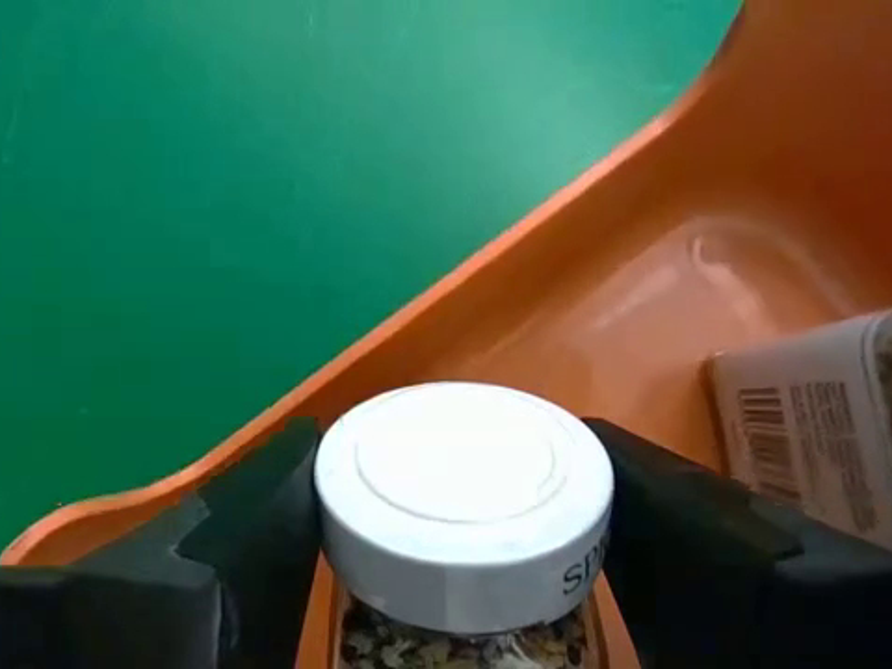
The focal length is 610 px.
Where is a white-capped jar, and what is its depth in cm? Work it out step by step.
Position in the image: (465, 485)
Edge pixels: (324, 509), (610, 509)
Size in the image = 610 - 324 = 286 px
Real size ~ 3.8 cm
Depth = focal length * real size / size in the image = 610 * 3.8 / 286 = 8.1 cm
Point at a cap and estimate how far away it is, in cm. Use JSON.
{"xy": [575, 577], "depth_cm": 7.9}
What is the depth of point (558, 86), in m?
0.170
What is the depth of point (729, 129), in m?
0.139
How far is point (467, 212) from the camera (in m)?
0.172
